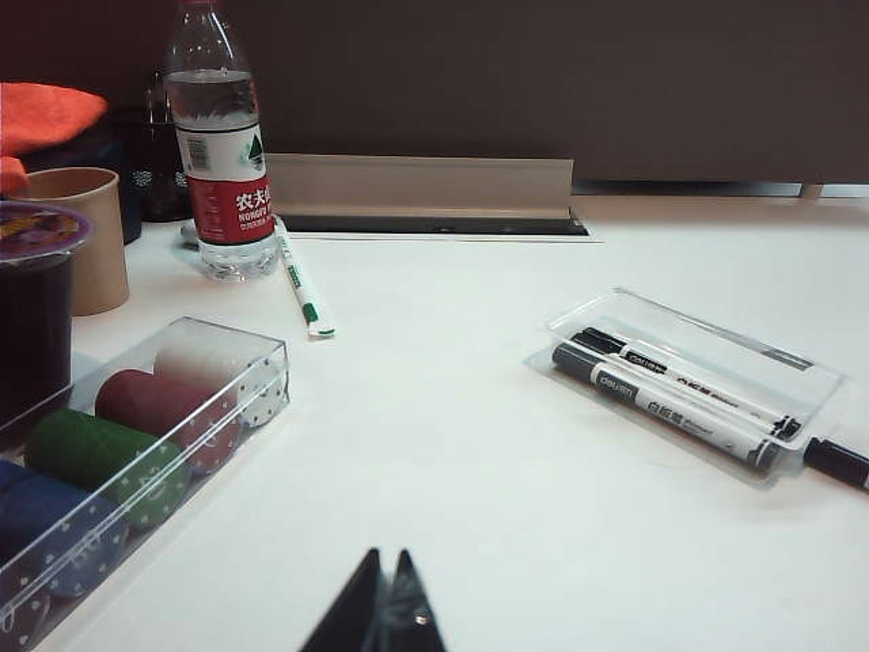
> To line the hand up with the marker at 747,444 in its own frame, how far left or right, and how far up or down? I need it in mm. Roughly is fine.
right: 171 / down: 139
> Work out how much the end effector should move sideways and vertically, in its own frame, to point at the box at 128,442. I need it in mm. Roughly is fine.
left: 137 / down: 104
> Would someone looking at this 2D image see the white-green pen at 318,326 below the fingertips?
no
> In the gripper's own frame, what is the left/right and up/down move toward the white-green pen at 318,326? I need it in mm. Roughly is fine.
left: 86 / down: 136
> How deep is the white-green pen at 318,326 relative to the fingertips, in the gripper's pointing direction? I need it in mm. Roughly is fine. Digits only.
324
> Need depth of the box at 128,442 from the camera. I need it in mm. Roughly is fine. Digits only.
283
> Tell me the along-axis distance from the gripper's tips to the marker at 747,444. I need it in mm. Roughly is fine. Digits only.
200
